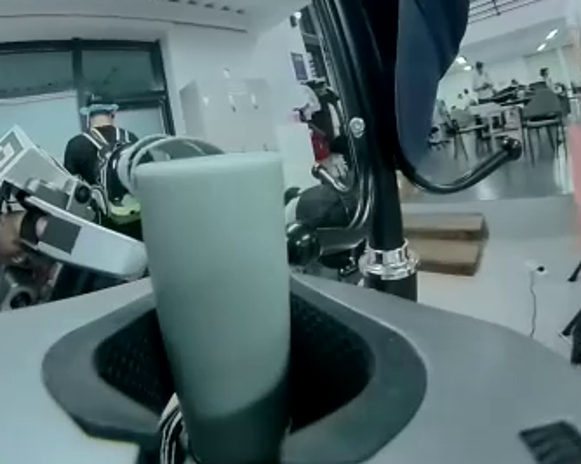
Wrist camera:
range to the pale umbrella handle @ (211, 233): 7.0 centimeters
the surface at (207, 30) camera distance: 231.7 centimeters
sensor-to-surface at (338, 334) distance: 8.3 centimeters
camera-to-surface at (421, 271) distance: 196.2 centimeters
